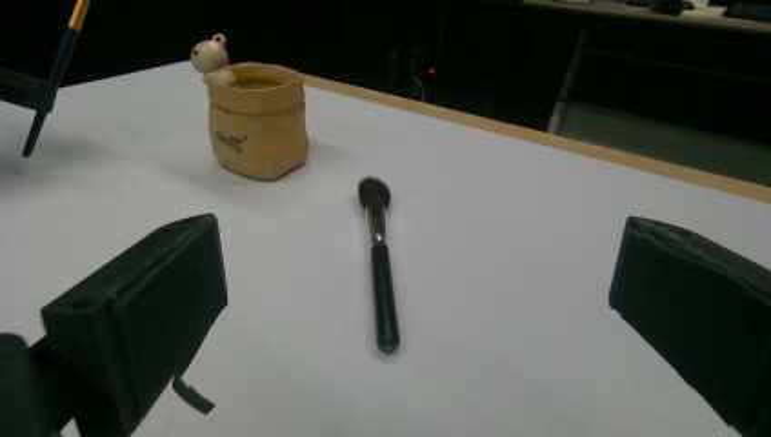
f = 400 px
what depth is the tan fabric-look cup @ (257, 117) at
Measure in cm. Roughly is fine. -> 30 centimetres
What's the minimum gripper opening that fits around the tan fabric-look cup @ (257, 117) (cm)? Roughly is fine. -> 8 centimetres
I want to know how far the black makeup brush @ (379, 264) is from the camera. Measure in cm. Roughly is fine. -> 23 centimetres
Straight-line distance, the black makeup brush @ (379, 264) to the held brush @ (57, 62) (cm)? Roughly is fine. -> 30 centimetres
